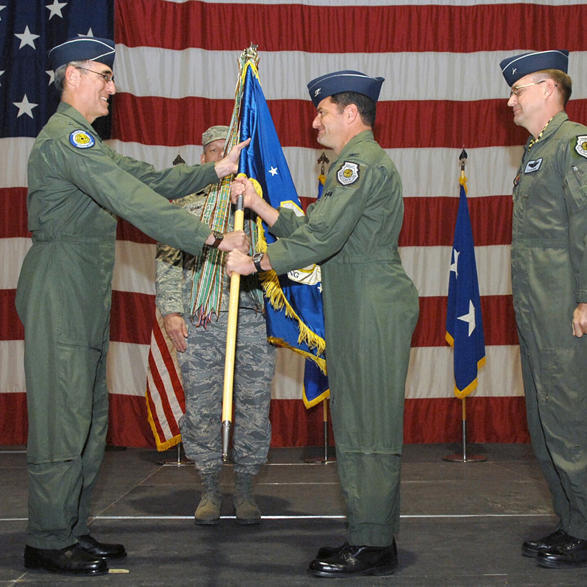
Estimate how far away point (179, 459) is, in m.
5.29
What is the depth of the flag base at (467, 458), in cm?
539.1
